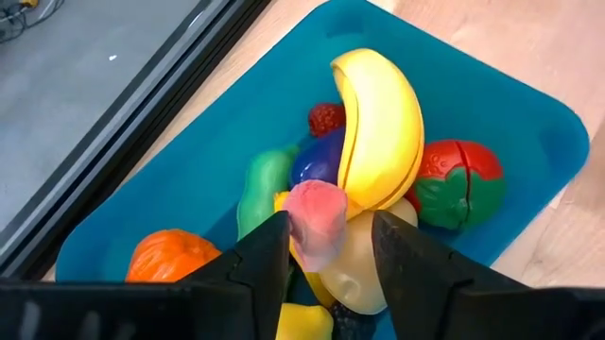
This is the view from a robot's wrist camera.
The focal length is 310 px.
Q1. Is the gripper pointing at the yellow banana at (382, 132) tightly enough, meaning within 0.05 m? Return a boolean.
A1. true

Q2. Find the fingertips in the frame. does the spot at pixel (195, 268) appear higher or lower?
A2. The spot at pixel (195, 268) is lower in the frame.

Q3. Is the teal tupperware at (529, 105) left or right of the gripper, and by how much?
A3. 0.071 m to the right, roughly.

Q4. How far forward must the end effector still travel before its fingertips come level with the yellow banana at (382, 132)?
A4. About 0.029 m, forward only.

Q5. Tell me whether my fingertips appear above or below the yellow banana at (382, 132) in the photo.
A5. In the photo, the fingertips are below the yellow banana at (382, 132).

